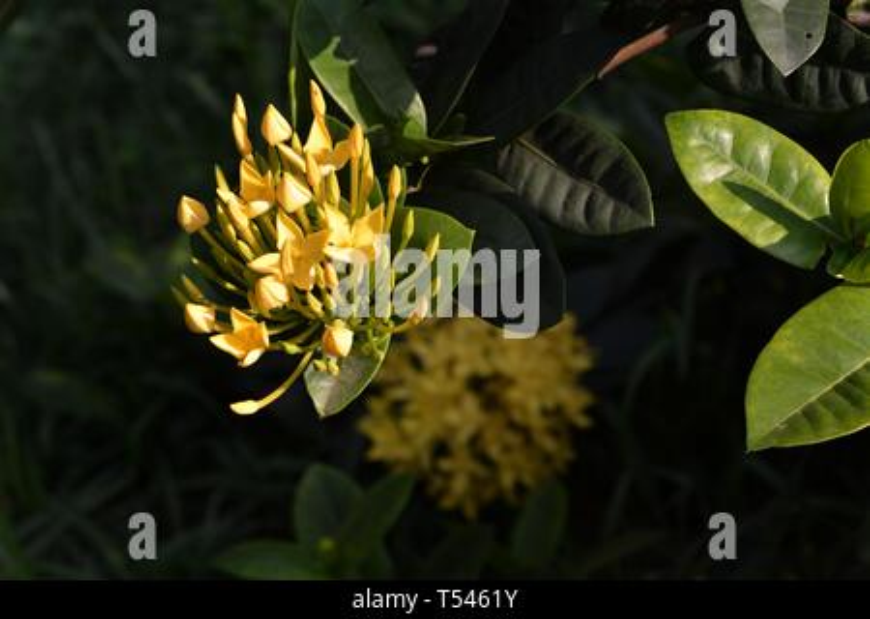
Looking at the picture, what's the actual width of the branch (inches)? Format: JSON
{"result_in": 0.2}

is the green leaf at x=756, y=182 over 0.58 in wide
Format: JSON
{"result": true}

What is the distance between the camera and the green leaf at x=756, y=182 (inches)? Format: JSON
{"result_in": 25.1}

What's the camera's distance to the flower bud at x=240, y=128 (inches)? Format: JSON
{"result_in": 24.5}

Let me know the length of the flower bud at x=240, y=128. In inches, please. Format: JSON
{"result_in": 0.7}

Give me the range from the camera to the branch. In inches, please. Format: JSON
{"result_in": 27.0}

